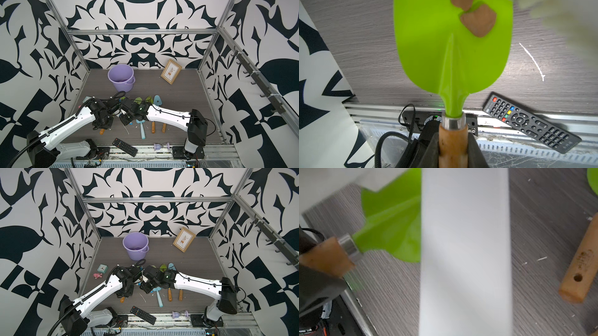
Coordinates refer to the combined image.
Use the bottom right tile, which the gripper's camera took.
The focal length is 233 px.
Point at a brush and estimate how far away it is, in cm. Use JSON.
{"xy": [465, 227], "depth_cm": 8.2}
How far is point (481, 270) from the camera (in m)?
0.079
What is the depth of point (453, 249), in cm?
8.1
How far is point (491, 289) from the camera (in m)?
0.077
